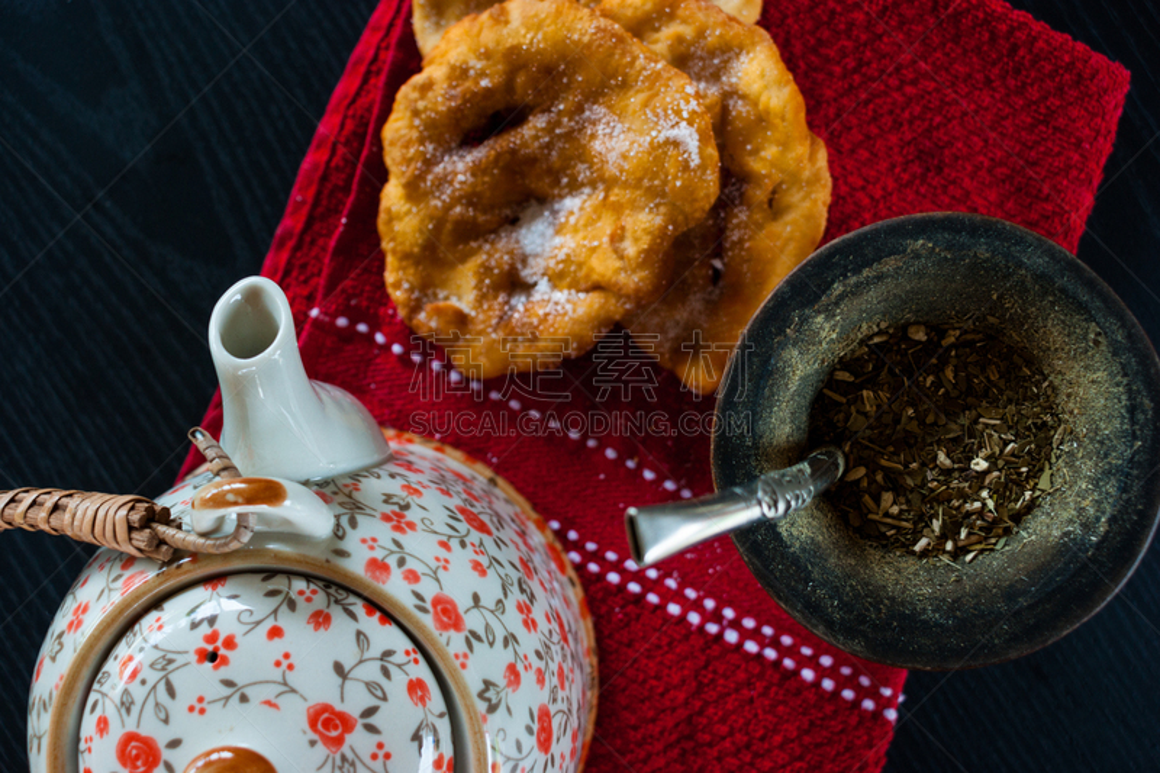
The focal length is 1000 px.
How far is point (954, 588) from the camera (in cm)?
27.1
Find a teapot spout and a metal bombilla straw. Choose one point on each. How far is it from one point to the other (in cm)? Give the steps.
Teapot spout: at (282, 395), depth ≈ 22.7 cm
Metal bombilla straw: at (730, 506), depth ≈ 22.1 cm
Difference in the image plane ≈ 10.3 cm
Depth difference = 22.7 - 22.1 = 0.6 cm
Total distance = √(difference in the image plane² + depth difference²) = √(10.3² + 0.6²) = 10.3 cm
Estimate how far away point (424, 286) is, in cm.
32.3
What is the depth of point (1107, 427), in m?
0.26
